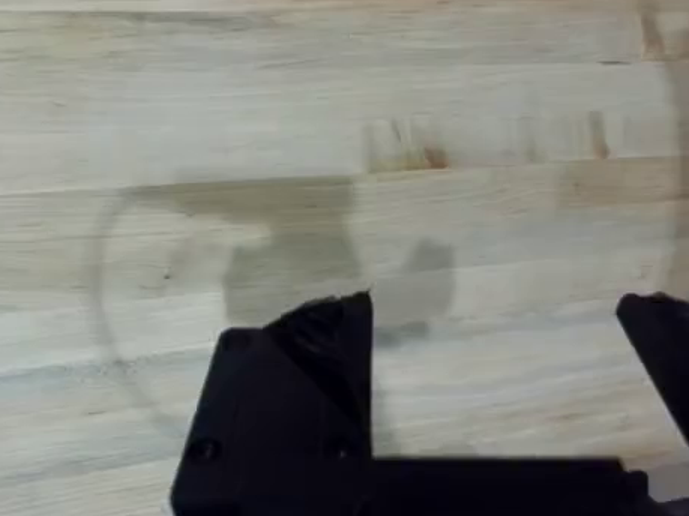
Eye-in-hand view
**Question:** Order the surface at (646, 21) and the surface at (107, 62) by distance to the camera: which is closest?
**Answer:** The surface at (107, 62) is nearer the lens.

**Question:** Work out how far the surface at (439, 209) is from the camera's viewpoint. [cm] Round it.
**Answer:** I'd say 49 cm.

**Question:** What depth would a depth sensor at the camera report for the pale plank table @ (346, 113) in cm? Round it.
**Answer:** About 48 cm.

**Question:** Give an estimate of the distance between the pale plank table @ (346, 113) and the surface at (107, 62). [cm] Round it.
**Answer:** Looks like 19 cm.

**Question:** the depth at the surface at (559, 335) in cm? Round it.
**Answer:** The camera is 52 cm from the surface at (559, 335).

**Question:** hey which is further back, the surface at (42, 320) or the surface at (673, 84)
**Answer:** The surface at (673, 84) sits farther back.

